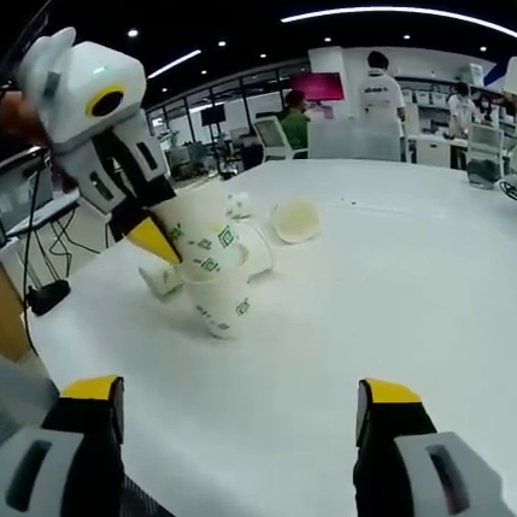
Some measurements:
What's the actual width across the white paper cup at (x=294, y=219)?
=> 7.7cm
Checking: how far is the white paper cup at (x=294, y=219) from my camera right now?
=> 40.8cm
